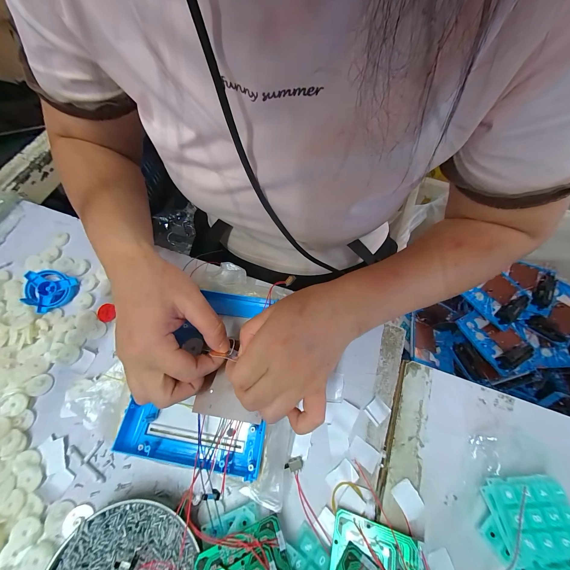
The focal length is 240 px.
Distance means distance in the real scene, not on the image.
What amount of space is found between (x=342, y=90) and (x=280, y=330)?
17.1 centimetres

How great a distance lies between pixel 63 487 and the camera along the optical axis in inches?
9.39

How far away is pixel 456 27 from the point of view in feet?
0.397

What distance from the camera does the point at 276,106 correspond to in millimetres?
180

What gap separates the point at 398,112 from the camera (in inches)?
5.96

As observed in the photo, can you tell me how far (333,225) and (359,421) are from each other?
206 mm

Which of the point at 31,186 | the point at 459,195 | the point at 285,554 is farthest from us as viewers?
the point at 31,186

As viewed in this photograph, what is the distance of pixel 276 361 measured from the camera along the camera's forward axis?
18.1 centimetres

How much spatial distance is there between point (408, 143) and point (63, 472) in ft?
1.391

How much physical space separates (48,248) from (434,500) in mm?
546

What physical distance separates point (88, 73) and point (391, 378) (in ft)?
1.379

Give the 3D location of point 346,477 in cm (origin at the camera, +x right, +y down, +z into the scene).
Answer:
(6.1, 19.0, 23.9)

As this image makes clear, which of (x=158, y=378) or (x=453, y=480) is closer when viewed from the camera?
(x=158, y=378)

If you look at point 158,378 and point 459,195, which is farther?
point 459,195

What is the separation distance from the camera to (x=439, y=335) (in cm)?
69.5

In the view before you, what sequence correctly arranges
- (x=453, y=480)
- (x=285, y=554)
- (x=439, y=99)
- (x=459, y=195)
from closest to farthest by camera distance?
(x=439, y=99) → (x=285, y=554) → (x=453, y=480) → (x=459, y=195)

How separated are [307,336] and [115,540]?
0.244 m

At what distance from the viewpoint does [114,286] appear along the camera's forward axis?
0.197 m

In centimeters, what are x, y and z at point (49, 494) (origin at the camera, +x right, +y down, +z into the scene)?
(-22.9, 20.4, 23.5)

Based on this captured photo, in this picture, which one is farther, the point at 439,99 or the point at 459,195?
the point at 459,195

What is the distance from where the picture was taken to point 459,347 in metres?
0.654

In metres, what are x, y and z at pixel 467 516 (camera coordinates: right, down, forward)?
(0.164, 0.207, 0.217)

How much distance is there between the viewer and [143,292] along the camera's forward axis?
0.187 m
